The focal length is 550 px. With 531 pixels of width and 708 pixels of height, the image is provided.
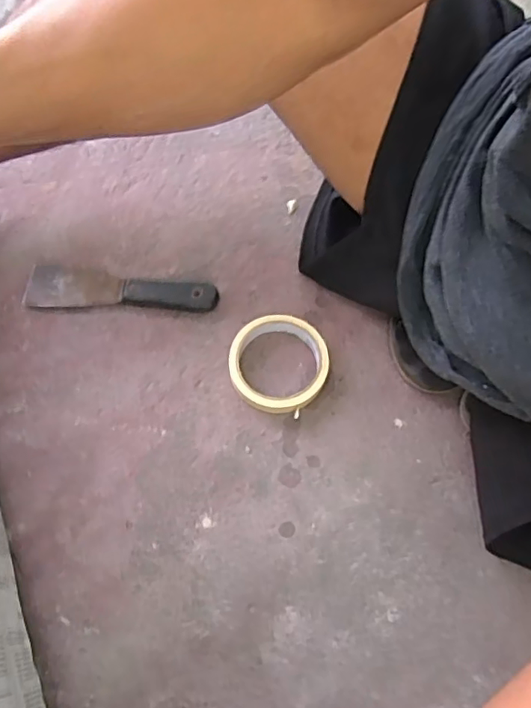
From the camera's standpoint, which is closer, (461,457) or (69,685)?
(69,685)

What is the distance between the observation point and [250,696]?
0.420 m

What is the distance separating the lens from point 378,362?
21.19 inches

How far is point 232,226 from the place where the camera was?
59.7 centimetres

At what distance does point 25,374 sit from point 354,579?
0.360 m

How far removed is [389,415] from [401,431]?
1.8 centimetres

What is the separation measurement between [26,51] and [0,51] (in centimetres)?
1.3

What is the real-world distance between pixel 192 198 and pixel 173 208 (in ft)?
0.075

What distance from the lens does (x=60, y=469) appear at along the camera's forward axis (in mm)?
481

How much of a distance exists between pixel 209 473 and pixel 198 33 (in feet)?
1.125

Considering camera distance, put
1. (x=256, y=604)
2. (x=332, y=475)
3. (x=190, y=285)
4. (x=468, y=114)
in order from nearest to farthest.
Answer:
(x=468, y=114) → (x=256, y=604) → (x=332, y=475) → (x=190, y=285)

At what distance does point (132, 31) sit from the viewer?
266 millimetres

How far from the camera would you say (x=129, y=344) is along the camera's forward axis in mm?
542

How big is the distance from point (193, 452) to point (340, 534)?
14.8 centimetres

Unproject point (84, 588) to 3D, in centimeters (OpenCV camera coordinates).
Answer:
(-15.6, 20.0, 44.6)

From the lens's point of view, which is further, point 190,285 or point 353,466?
point 190,285

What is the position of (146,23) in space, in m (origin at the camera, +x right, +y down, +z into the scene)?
(-0.059, -0.157, 0.265)

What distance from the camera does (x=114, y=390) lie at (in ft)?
1.698

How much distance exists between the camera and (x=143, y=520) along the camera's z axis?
0.471 m

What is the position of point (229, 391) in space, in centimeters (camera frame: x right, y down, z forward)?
(-3.9, 3.8, 52.4)

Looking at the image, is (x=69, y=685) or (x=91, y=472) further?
(x=91, y=472)

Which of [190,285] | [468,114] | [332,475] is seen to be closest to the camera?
[468,114]

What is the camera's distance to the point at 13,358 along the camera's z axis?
20.90 inches
